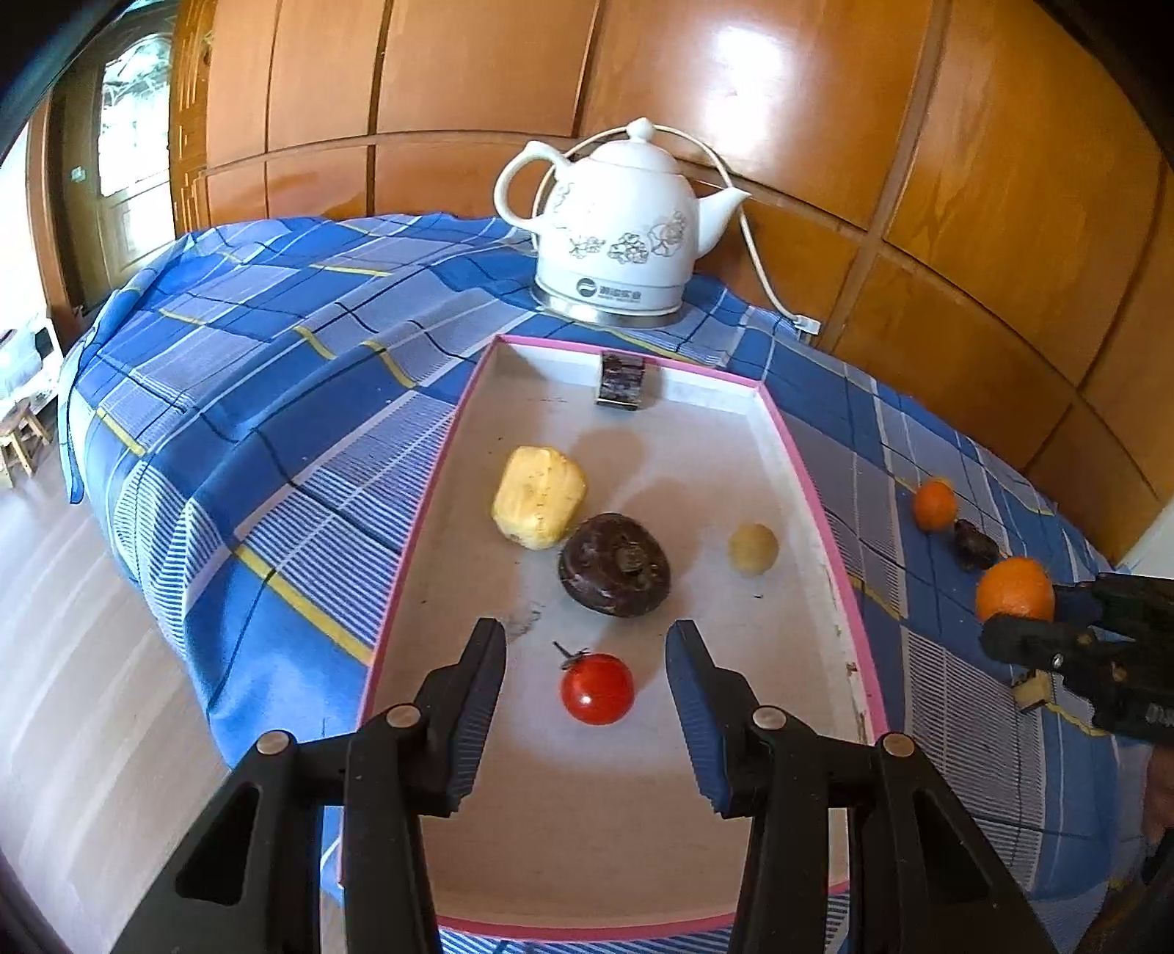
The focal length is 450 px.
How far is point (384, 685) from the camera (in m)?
0.131
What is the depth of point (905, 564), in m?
0.247
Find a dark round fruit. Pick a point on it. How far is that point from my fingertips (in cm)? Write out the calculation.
Where the fingertips would meet: pixel (582, 629), depth ≈ 13.1 cm
Dark round fruit: pixel (613, 568), depth ≈ 17.3 cm
Forward = object depth - fingertip depth = 17.3 - 13.1 = 4.2 cm
Right of the fingertips ≈ 1.2 cm
Down from the fingertips ≈ -1.3 cm
Distance = √(forward² + right² + down²) = √(4.2² + 1.2² + (-1.3)²) = 4.6 cm
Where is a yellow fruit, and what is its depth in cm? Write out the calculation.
Pixel: (544, 485)
Edge pixels: (513, 540), (559, 452)
Size in the image = √((559 - 513)² + (540 - 452)²) = 99 px
Actual size ≈ 4.4 cm
Distance = focal length · actual size / size in the image = 450 · 4.4 / 99 = 20.0 cm
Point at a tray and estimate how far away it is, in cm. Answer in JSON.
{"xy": [585, 833], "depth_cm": 12.5}
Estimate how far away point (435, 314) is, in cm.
32.8
